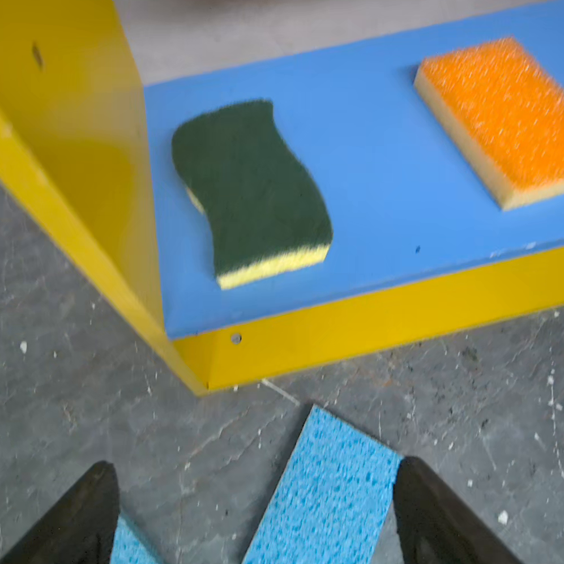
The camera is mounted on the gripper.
Seen from the camera, of the orange-topped sponge at (530,141) and the blue sponge at (315,539) the further one is the blue sponge.
Along the camera's viewing axis, the dark green wavy sponge at (255,193) is 21.7 centimeters out.
For the dark green wavy sponge at (255,193), the width is 6.5 centimeters.
